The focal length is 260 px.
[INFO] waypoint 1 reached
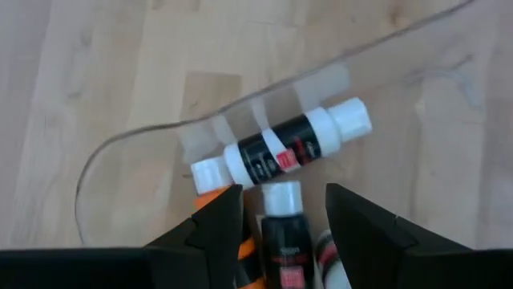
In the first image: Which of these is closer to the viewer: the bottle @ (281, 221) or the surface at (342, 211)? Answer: surface at (342, 211)
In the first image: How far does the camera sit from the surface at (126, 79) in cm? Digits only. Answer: 21.8
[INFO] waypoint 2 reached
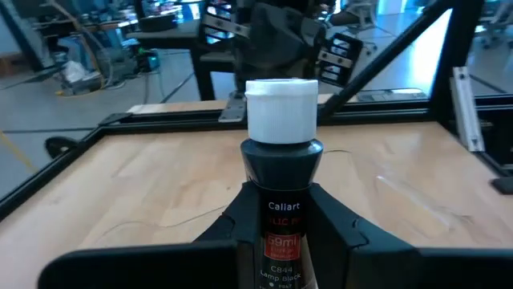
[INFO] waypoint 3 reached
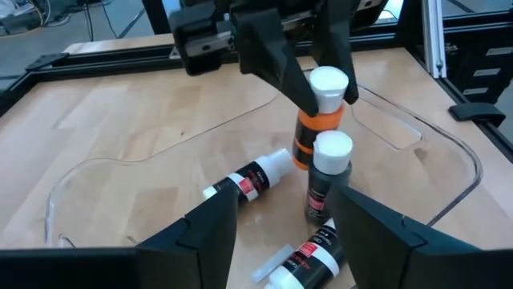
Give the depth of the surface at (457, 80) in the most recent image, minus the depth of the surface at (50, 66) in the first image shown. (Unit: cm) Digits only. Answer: 27.9
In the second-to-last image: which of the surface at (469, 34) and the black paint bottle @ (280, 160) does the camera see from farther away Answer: surface at (469, 34)
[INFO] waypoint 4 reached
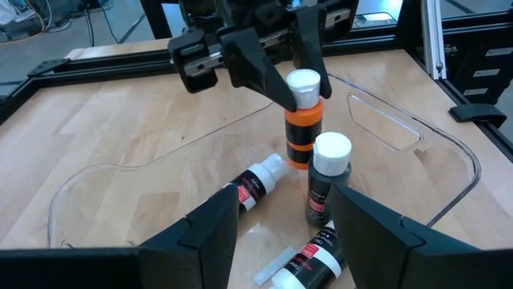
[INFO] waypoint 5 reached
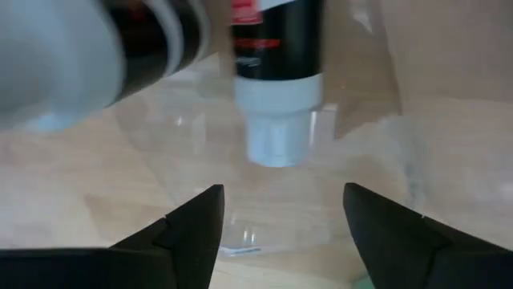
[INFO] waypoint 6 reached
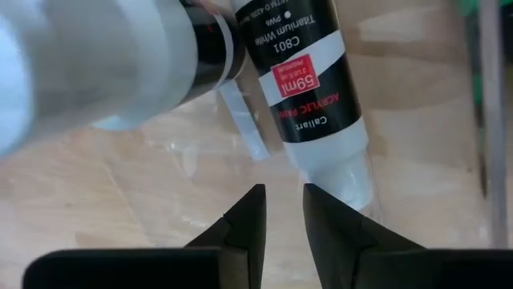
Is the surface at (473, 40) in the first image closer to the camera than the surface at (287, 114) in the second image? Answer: no
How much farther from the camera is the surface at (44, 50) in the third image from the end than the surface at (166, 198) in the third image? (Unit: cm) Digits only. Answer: 272.3
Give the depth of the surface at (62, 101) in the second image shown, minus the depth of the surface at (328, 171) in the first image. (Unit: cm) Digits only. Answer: 352.0
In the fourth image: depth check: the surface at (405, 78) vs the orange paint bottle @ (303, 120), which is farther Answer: surface at (405, 78)
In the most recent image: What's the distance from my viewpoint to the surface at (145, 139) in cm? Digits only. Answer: 14.4
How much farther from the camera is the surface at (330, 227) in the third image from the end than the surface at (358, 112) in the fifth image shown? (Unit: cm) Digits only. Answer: 9.6
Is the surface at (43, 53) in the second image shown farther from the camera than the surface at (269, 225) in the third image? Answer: yes
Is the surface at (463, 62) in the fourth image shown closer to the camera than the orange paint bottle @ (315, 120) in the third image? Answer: no
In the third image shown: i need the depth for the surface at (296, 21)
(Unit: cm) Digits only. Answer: 21.0
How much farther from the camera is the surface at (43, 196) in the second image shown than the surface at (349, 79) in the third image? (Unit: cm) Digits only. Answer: 24.1
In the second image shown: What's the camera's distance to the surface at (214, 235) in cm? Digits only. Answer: 6.4
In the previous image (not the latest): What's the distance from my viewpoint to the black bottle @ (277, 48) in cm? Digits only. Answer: 7.6
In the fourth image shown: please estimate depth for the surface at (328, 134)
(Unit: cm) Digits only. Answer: 19.4
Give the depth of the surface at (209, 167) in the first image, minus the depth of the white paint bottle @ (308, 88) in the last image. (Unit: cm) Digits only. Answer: 8.3
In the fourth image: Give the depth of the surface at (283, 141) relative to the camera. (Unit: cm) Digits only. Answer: 33.9
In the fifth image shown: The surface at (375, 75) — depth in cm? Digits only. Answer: 10.8
